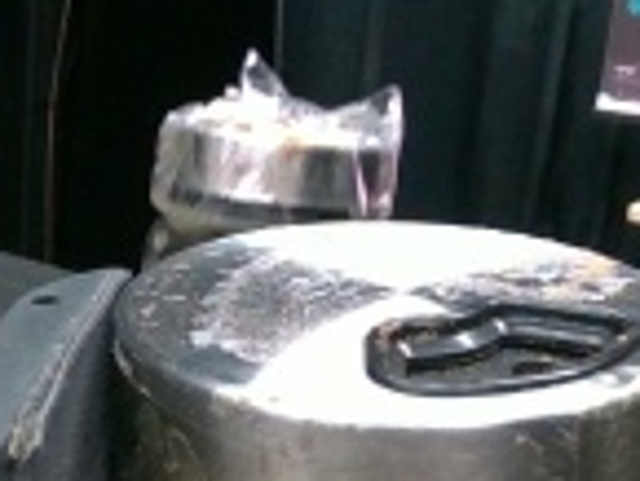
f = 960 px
closer one? point <434, 19> / the foil-topped jar located at <267, 161>
=> The foil-topped jar located at <267, 161>.
Point <421, 116> and point <143, 156>: which one is nearer to the camera?
=> Point <143, 156>.
From the camera, how far is point <33, 59>, in m?
=> 1.54 metres.
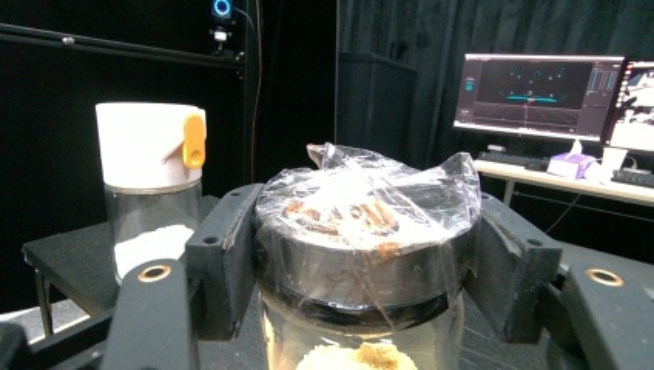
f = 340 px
closer one? the white-lidded canister located at <150, 181> / point <509, 68>
=> The white-lidded canister located at <150, 181>.
Point <423, 99> and point <272, 42>: which one is nearer to the camera?
=> Point <272, 42>.
From the camera, how far is point <605, 154>, in m?
=> 1.34 metres.
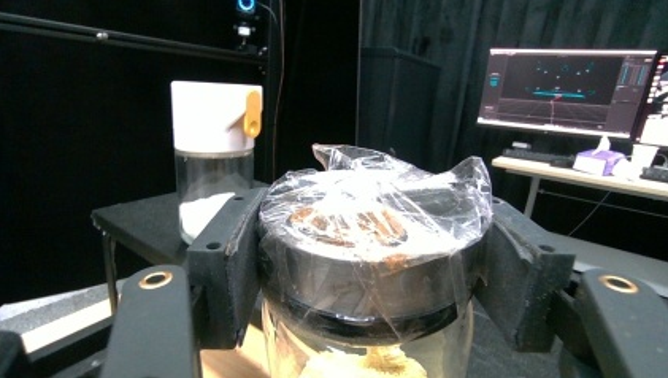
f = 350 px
closer one? point <494, 126> / point <24, 302>
=> Point <24, 302>.
Point <445, 105> and the lit monitor located at <568, 86>: which one is nearer to the camera?
=> The lit monitor located at <568, 86>.
From the camera, how far is point <360, 80>, in m?
=> 1.58 metres.
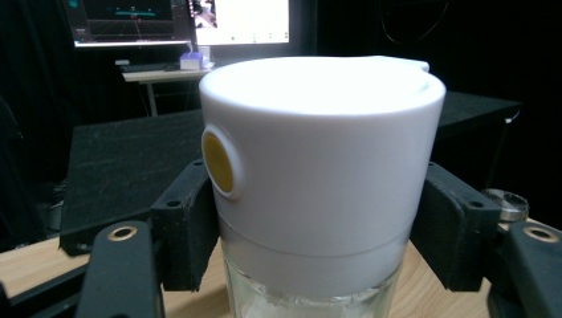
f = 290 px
closer one? the yellow button located at <219, 163> / point <163, 62>
=> The yellow button located at <219, 163>.
Point <82, 252> and point <297, 54>: which one is nearer to the camera?
=> Point <82, 252>.
From the camera, how far is point <142, 203>, in m?
=> 0.16 metres.
